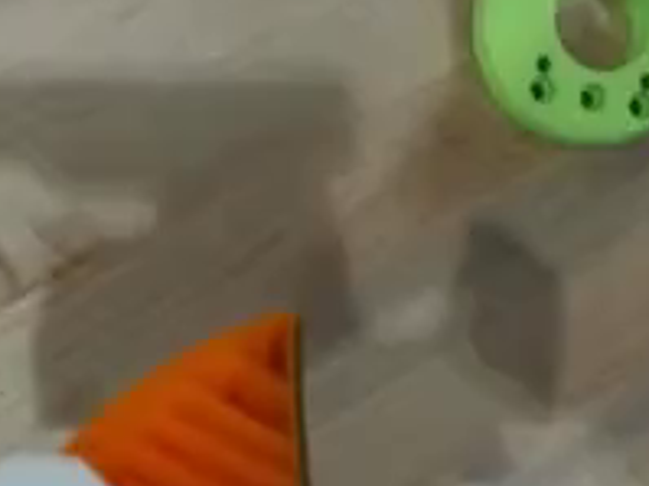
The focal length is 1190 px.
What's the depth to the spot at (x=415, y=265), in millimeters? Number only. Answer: 456
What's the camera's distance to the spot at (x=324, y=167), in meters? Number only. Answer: 0.452
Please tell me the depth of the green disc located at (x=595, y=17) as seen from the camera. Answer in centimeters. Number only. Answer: 46.6
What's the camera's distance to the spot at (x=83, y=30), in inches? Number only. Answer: 17.2
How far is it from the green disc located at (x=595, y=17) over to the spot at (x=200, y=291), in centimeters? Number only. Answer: 18.3
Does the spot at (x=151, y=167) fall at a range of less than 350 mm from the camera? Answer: No
